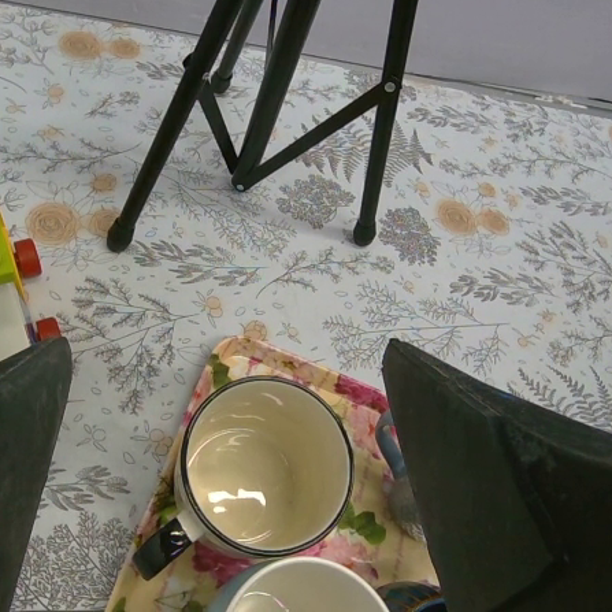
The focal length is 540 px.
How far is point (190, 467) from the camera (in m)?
0.339
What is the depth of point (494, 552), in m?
0.089
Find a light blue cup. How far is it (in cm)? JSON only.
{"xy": [293, 583], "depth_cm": 25.4}
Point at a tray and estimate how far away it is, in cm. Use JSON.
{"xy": [370, 544], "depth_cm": 34.3}
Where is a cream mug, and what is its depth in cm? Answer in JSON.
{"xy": [263, 474], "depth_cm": 34.6}
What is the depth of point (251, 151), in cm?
41.0
